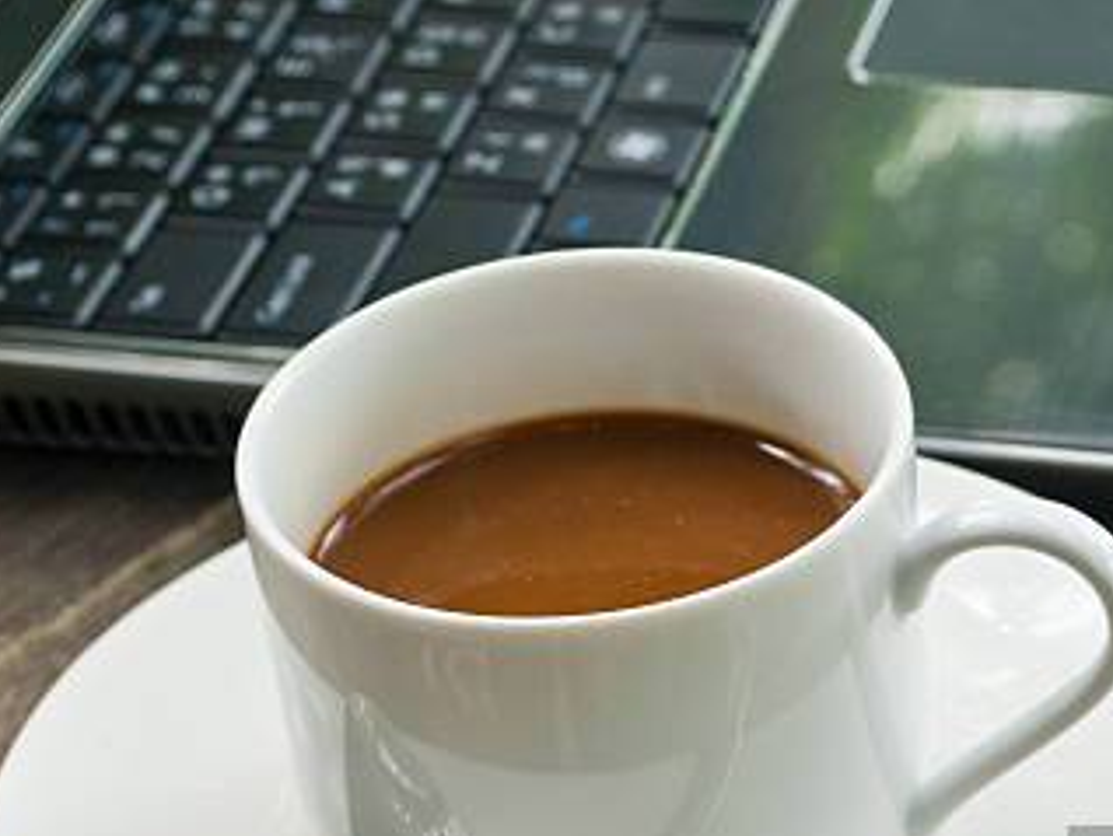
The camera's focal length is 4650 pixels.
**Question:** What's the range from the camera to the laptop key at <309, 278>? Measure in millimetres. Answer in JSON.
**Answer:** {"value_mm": 629}

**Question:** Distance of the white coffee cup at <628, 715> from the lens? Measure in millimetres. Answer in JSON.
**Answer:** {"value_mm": 502}

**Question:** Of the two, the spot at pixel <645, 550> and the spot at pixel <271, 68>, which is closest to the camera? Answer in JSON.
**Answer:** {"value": "spot at pixel <645, 550>"}

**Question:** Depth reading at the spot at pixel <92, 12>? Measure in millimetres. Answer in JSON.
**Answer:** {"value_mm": 679}

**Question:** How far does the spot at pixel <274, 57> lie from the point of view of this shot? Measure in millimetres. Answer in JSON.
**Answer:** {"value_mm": 667}

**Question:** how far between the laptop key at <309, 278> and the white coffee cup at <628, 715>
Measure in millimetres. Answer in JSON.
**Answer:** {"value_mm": 148}

